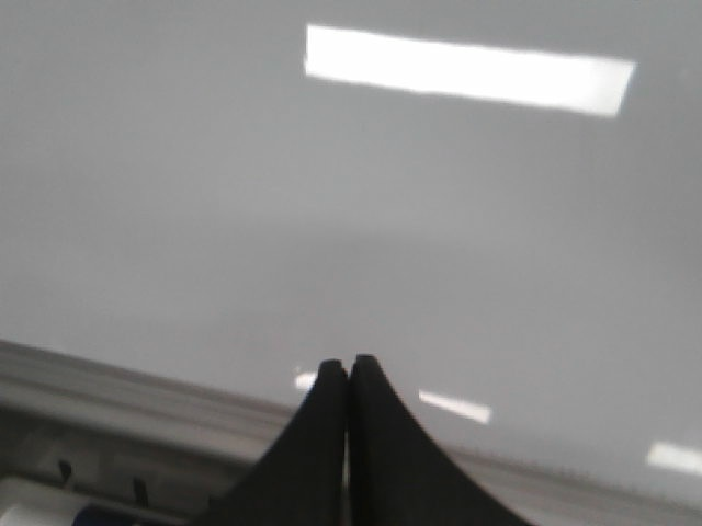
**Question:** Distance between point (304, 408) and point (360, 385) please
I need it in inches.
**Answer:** 0.5 inches.

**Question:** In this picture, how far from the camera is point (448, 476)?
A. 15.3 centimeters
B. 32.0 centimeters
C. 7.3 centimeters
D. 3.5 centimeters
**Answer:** C

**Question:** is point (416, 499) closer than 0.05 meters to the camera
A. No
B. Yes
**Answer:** A

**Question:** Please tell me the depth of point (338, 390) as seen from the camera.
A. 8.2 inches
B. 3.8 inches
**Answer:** B

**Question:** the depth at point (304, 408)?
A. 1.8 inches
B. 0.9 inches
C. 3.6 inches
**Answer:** C

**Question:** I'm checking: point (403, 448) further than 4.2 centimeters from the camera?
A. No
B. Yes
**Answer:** B

